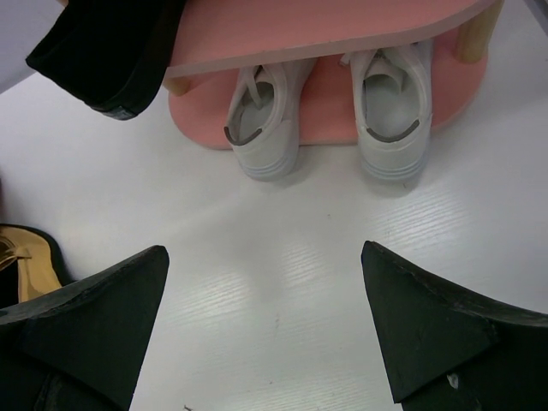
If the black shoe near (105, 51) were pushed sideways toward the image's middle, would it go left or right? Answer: right
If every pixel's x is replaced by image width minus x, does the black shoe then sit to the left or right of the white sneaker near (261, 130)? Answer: right
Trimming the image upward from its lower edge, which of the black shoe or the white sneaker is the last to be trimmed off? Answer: the black shoe
